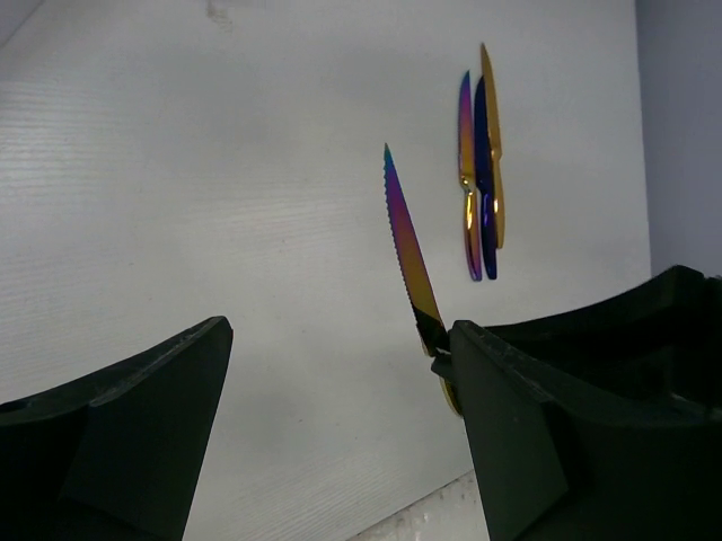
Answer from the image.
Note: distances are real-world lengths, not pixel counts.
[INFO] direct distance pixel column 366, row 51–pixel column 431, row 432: 36 centimetres
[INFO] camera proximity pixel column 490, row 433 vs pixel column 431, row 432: pixel column 490, row 433
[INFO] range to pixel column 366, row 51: 38 centimetres
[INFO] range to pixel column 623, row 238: 62 centimetres
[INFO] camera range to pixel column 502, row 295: 48 centimetres
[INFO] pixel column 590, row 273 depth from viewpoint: 58 centimetres
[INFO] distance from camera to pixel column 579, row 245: 56 centimetres
